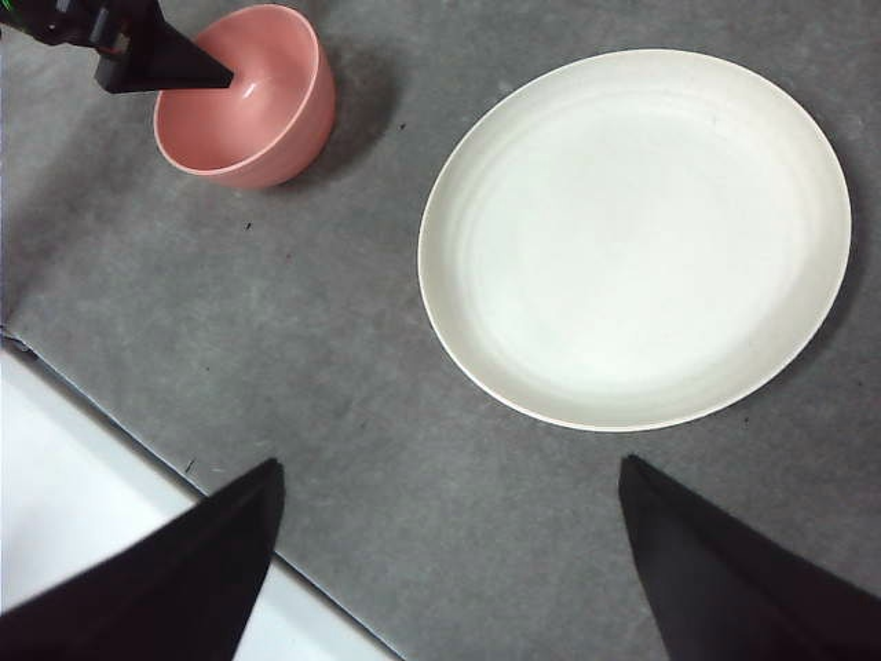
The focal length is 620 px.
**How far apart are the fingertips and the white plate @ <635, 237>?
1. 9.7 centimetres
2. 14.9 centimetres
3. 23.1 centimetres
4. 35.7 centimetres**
3.

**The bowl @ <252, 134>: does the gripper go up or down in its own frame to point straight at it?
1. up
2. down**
1.

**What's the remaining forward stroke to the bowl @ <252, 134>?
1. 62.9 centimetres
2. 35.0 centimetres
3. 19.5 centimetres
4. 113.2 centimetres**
2.

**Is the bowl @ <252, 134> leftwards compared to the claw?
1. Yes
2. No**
1.

